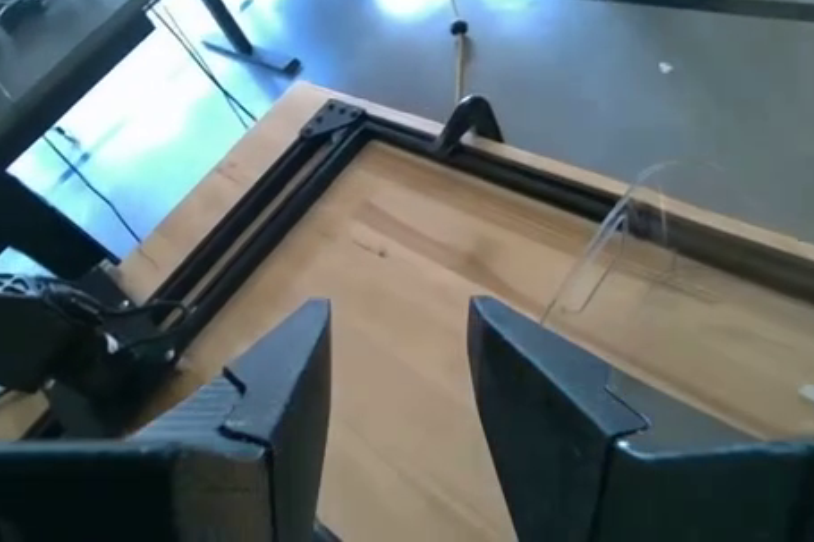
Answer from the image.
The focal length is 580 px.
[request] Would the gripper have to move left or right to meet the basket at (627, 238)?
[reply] Right!
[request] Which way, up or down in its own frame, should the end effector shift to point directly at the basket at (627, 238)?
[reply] Go down.
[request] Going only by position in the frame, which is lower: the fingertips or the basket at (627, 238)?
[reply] In the frame, the fingertips appear lower than the basket at (627, 238).
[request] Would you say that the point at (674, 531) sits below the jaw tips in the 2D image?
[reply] Yes.
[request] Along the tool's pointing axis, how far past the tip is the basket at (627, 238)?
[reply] 32.9 centimetres ahead.
